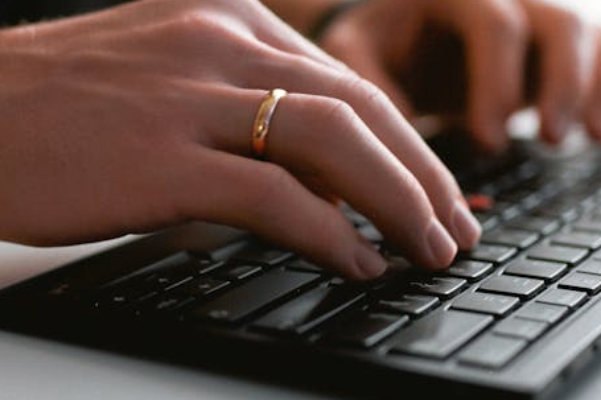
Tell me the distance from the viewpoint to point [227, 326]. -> 52.5 cm.
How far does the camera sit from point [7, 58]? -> 59.2 cm.
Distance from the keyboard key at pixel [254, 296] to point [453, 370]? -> 6.7 cm.
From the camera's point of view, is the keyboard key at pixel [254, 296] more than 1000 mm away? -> Nope.
